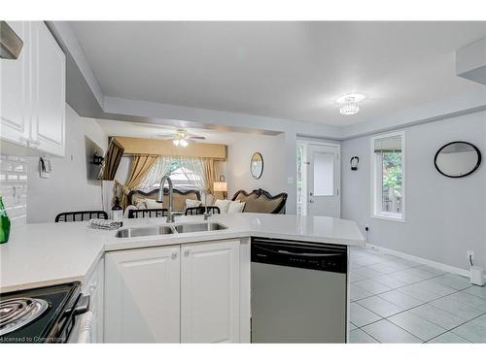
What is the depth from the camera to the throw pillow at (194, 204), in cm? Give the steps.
Edge pixels: (185, 203), (202, 202)
True span parallel to the image plane ≈ 39.9 cm
Apparent span = √((202 − 185)² + (203 − 202)²) = 17 px
Focal length ≈ 240 px
Distance from the camera = focal length × true span / apparent span = 240 × 39.9 / 17 = 563.3 cm
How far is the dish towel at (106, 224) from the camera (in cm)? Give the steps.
Edge pixels: (89, 223), (122, 226)
True span parallel to the image plane ≈ 25.4 cm
Apparent span = √((122 − 89)² + (226 − 223)²) = 33 px
Distance from the camera = focal length × true span / apparent span = 240 × 25.4 / 33 = 184.7 cm
